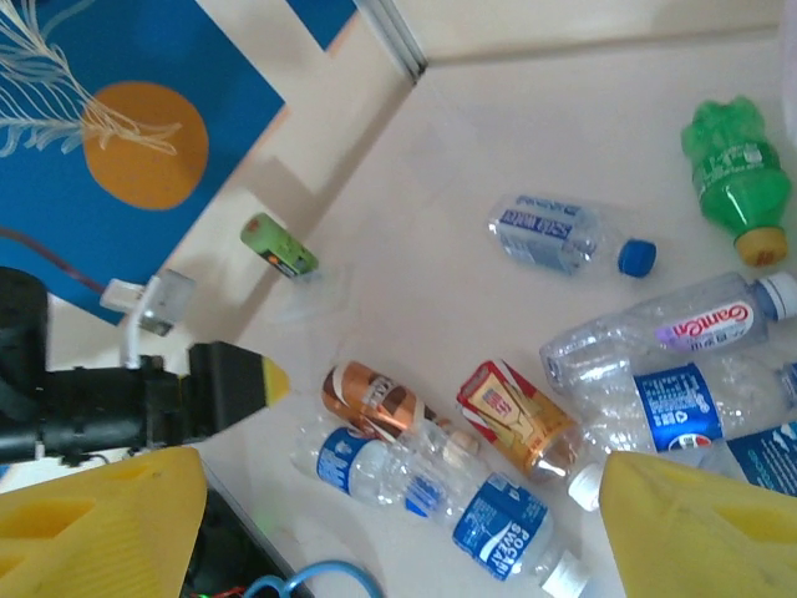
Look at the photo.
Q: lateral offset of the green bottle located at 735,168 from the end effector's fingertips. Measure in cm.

That's 26.2 centimetres to the right.

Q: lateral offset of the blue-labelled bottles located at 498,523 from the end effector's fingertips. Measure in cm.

That's 6.8 centimetres to the right.

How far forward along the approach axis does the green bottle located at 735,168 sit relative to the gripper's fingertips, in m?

Something like 0.320 metres.

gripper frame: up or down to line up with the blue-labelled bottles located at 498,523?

Move down.

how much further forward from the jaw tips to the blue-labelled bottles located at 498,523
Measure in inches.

About 6.4 inches along the axis.

